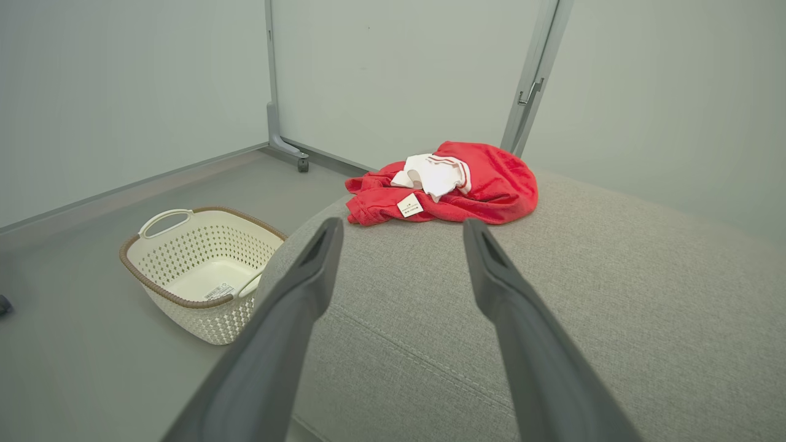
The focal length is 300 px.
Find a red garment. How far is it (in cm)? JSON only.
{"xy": [486, 191], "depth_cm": 37.2}
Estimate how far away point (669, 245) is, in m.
0.347
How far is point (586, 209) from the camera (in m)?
0.409
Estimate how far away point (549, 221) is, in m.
0.372
